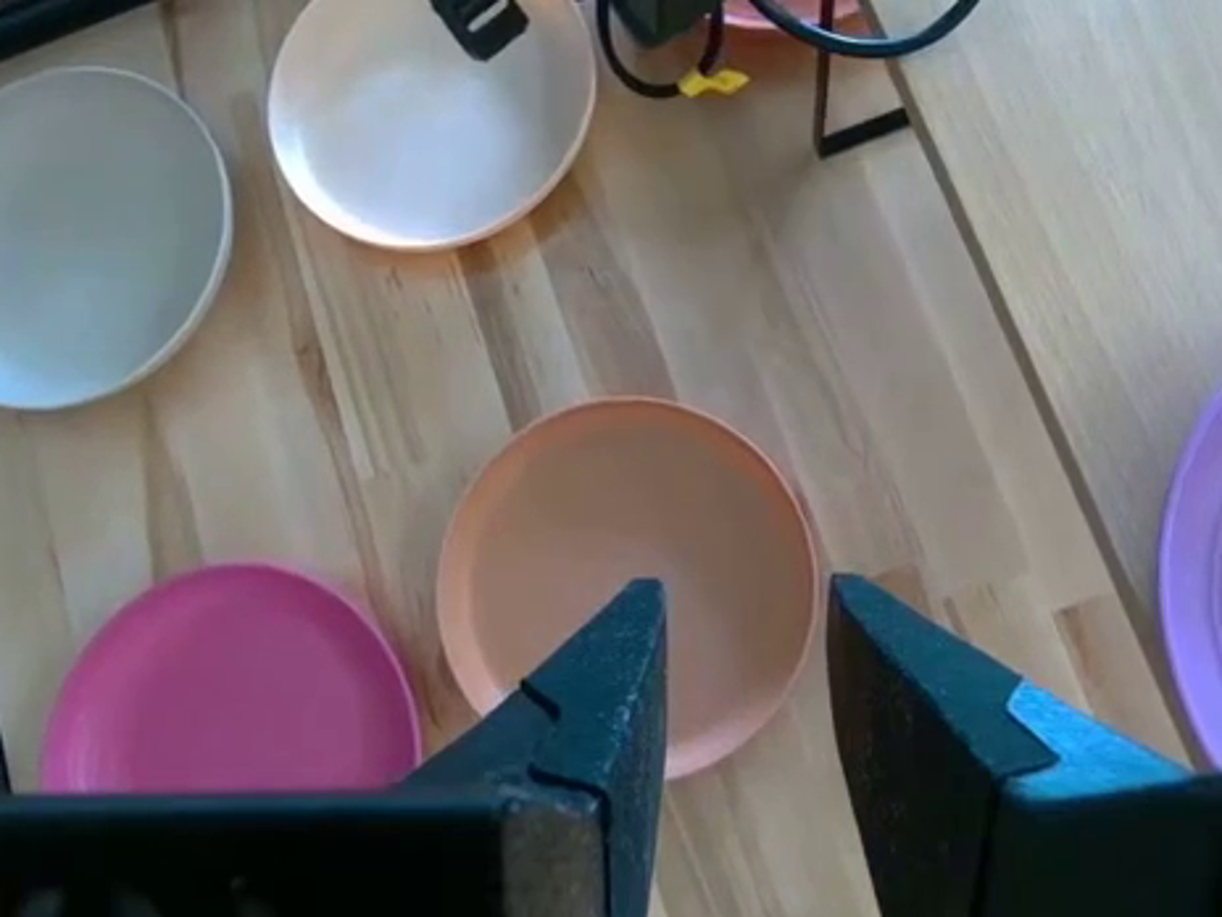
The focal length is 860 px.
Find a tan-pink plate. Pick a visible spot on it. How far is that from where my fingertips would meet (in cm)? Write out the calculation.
Where the fingertips would meet: at (750, 614), depth ~ 10.9 cm
Tan-pink plate: at (628, 494), depth ~ 43.9 cm
Forward = object depth - fingertip depth = 43.9 - 10.9 = 33.0 cm
Right of the fingertips ~ -3.1 cm
Down from the fingertips ~ -0.5 cm
Total distance = sqrt(forward**2 + right**2 + down**2) = sqrt(33.0**2 + (-3.1)**2 + (-0.5)**2) = 33.1 cm
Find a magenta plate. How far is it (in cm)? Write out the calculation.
Position in the image: (235, 689)
Opposite edges: (67, 678), (404, 678)
Size in pixels = 404 - 67 = 337 px
Real size ~ 17.5 cm
Distance = focal length * real size / size in pixels = 860 * 17.5 / 337 = 44.7 cm
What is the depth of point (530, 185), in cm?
47.0
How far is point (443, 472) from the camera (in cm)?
45.3
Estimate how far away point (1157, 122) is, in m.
0.293
